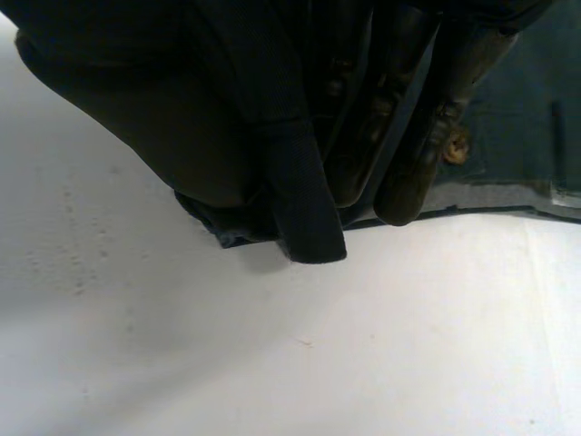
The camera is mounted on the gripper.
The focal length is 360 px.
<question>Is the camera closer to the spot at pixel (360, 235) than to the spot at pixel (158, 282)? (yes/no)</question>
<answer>no</answer>
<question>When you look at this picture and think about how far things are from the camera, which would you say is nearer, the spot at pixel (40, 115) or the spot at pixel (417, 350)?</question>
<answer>the spot at pixel (40, 115)</answer>
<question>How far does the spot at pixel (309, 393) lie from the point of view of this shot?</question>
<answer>13.8 cm</answer>
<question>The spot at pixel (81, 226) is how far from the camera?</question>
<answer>10.9 cm</answer>
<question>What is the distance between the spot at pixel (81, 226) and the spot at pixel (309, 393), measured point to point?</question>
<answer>10.1 cm</answer>
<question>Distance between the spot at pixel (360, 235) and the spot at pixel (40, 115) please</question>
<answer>12.6 cm</answer>
